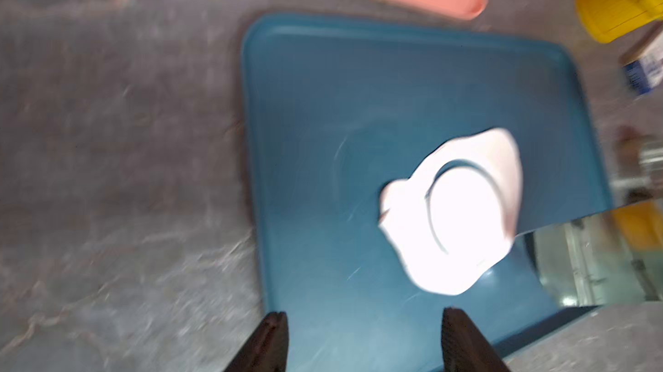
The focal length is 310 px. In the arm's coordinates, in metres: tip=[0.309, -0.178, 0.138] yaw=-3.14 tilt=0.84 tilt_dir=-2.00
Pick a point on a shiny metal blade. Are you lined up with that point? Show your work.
Shiny metal blade: at (642, 254)
Going straight down, the gripper lands at: (287, 282)
Offset right in the picture: about 0.220 m
Offset up in the picture: about 0.016 m
Picture right, in the arm's axes = (cos(yaw), sin(yaw)) = (cos(-3.14), sin(-3.14)) = (-1.000, -0.002)
Picture up, in the arm's axes = (-sin(yaw), cos(yaw)) = (0.002, -1.000)
Move = offset right * picture right + offset up * picture up = 0.220 * (-1.000, -0.002) + 0.016 * (0.002, -1.000) = (-0.220, -0.016) m
Goal = tip + move = (0.309, -0.178) + (-0.220, -0.016) = (0.089, -0.194) m
Length of the move = sqrt((-0.220)^2 + (-0.016)^2) = 0.221 m
Lined up (within 0.02 m)? 0.221 >= 0.02, so no
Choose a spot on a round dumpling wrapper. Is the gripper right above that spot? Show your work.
Round dumpling wrapper: at (461, 211)
Going straight down, the gripper lands at: (287, 282)
Offset right in the picture: about 0.140 m
Offset up in the picture: about 0.047 m
Picture right, in the arm's axes = (cos(yaw), sin(yaw)) = (cos(-3.14), sin(-3.14)) = (-1.000, -0.002)
Picture up, in the arm's axes = (-sin(yaw), cos(yaw)) = (0.002, -1.000)
Move = offset right * picture right + offset up * picture up = 0.140 * (-1.000, -0.002) + 0.047 * (0.002, -1.000) = (-0.140, -0.047) m
Goal = tip + move = (0.309, -0.178) + (-0.140, -0.047) = (0.169, -0.225) m
Length of the move = sqrt((-0.140)^2 + (-0.047)^2) = 0.148 m
Lined up (within 0.02 m)? 0.148 >= 0.02, so no
